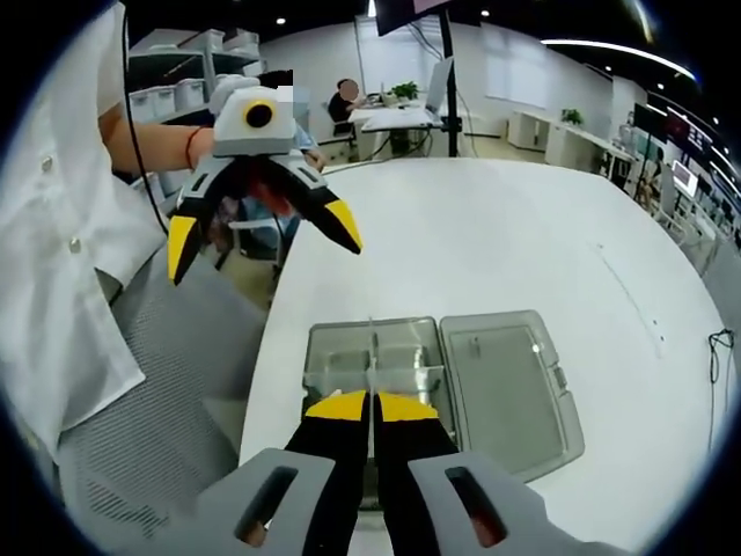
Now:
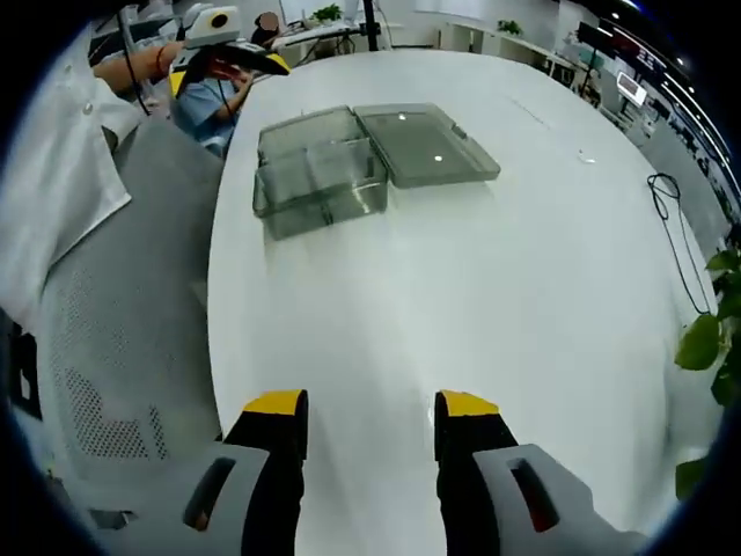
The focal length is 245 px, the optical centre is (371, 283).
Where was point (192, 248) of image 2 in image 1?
[220, 441]
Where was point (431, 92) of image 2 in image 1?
[524, 254]
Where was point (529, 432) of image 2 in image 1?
out of view
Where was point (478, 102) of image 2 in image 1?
[574, 273]
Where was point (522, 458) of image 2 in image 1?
on the gripper
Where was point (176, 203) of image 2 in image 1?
[202, 383]
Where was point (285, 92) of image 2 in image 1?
[354, 210]
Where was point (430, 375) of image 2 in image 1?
out of view
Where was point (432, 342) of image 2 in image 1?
out of view
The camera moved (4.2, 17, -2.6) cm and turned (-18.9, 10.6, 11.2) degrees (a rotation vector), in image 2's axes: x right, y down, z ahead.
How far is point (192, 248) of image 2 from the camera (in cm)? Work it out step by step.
Match in image 1: (220, 441)
Lens distortion: too large to triangulate
Estimated depth ≈ 22.2 cm
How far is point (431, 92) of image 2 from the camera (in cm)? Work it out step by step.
Match in image 1: (524, 254)
Lens distortion: too large to triangulate
Estimated depth ≈ 35.3 cm
